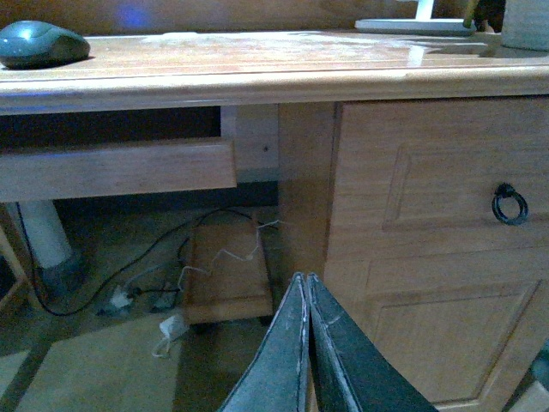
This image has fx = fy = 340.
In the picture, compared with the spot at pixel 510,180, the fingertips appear lower.
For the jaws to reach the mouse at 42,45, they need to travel 23.0cm to the left, 4.4cm up and 28.1cm forward.
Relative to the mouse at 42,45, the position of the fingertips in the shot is lower.
